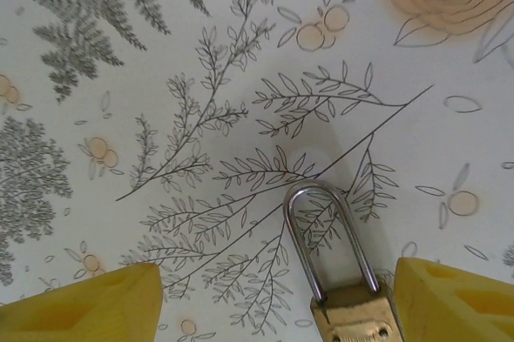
distance gripper fingertips→the brass padlock near (356, 326)?
5.2 cm, roughly.

